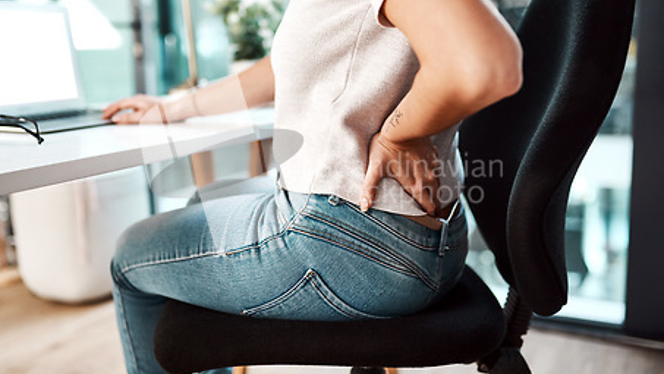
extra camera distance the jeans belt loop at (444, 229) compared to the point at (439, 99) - 14.1 cm
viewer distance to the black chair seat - 96.4 cm
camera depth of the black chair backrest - 93.0 cm
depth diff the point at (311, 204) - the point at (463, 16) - 18.7 cm
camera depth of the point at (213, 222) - 104.9 cm
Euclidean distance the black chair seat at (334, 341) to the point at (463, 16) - 41.9 cm
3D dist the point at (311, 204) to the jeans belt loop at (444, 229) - 17.1 cm
